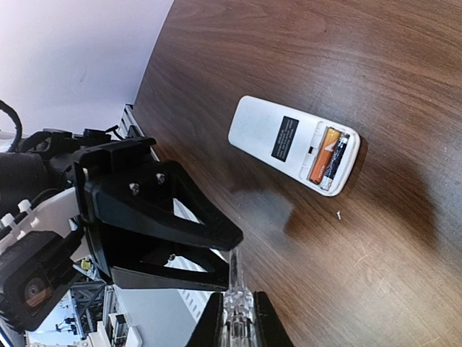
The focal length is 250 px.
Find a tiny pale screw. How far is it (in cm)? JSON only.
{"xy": [338, 214], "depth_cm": 17.9}
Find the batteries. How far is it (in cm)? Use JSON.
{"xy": [328, 155], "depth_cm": 17.5}
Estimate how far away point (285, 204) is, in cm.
21.9
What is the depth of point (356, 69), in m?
0.171
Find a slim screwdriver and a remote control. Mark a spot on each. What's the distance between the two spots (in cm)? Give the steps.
Slim screwdriver: at (236, 275), depth: about 10.8 cm
Remote control: at (278, 138), depth: about 20.8 cm
Offset in the image plane: about 8.5 cm
Depth offset = 20.8 - 10.8 = 10.0 cm
Straight-line distance = sqrt(offset in the image plane^2 + depth offset^2) = sqrt(8.5^2 + 10.0^2) = 13.1 cm
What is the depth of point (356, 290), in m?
0.159
